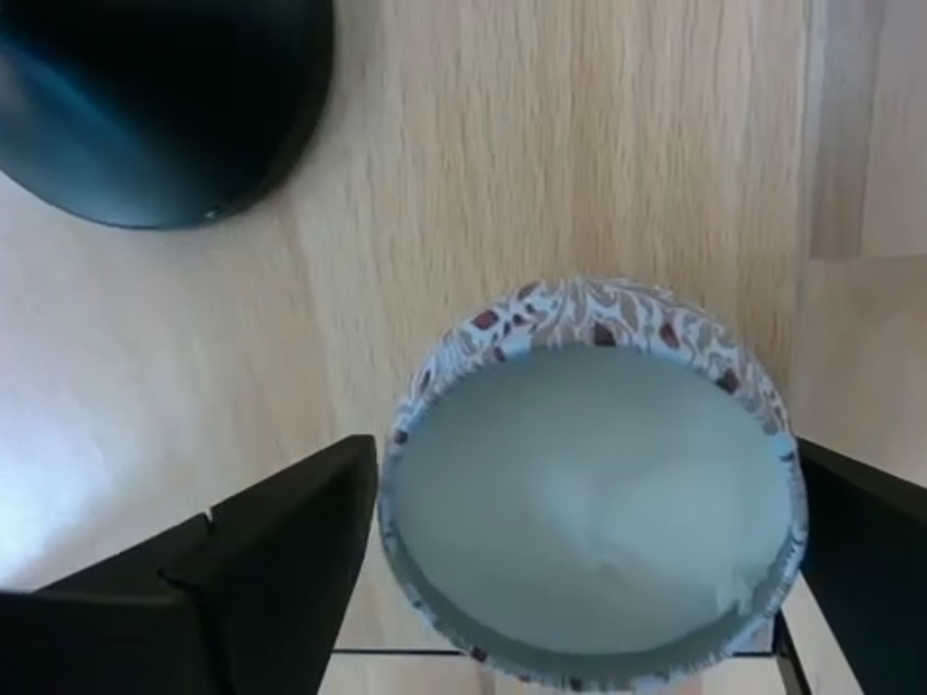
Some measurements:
Looking at this photo, what's the depth of the small patterned cup? Answer in m. Answer in a sentence.
Answer:
The estimated depth of the small patterned cup from the camera is 0.090 m.
